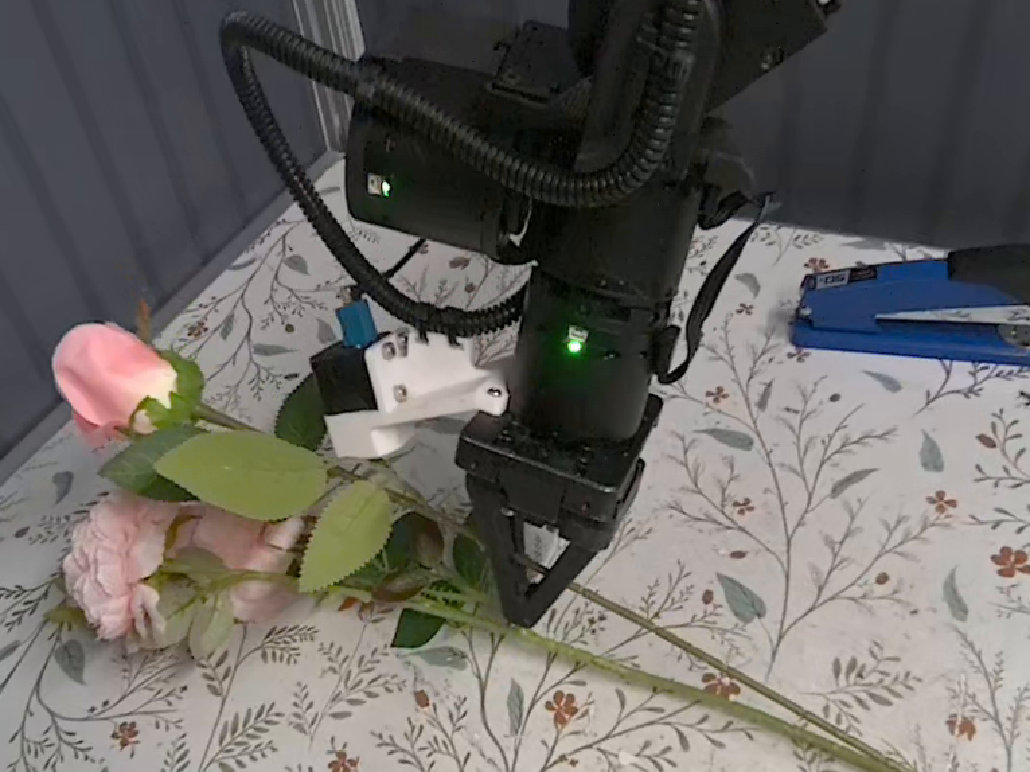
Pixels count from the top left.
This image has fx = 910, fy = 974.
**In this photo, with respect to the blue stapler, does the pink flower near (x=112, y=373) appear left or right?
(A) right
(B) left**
B

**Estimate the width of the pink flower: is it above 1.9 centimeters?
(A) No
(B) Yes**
B

